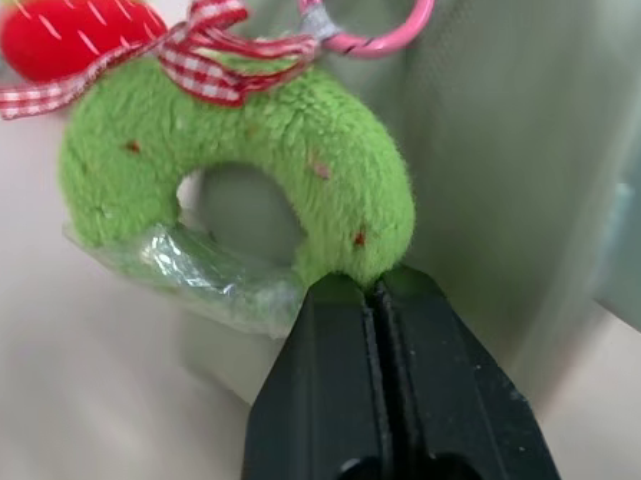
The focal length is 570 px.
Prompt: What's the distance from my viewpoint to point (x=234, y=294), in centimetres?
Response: ~11.3cm

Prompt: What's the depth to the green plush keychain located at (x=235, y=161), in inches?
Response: ~4.1in

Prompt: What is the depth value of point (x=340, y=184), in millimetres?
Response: ~92mm

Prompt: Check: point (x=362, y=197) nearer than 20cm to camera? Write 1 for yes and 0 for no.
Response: 1

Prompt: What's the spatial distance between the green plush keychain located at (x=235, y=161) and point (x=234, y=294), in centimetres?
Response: ~2.7cm

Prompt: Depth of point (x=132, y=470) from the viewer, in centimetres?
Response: ~15.1cm

